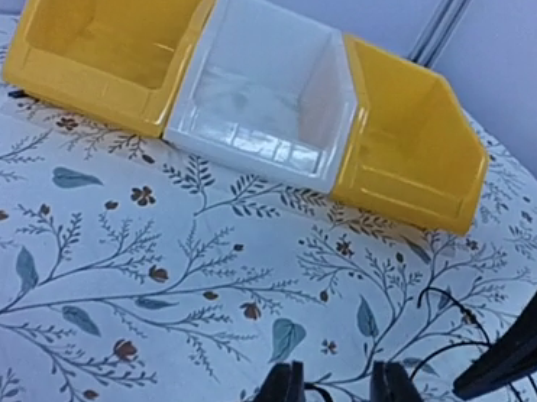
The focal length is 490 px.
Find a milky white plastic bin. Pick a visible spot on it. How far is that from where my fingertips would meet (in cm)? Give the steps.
Where the fingertips would meet: at (338, 381), depth ~ 9.4 cm
Milky white plastic bin: at (265, 106), depth ~ 44.3 cm
Ahead = object depth - fingertip depth = 44.3 - 9.4 = 34.9 cm
Right of the fingertips ~ -6.5 cm
Down from the fingertips ~ -7.5 cm
Total distance = sqrt(ahead**2 + right**2 + down**2) = sqrt(34.9**2 + (-6.5)**2 + (-7.5)**2) = 36.3 cm
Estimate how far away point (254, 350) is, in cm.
24.2
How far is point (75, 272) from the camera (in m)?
0.23
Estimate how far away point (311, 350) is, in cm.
25.9
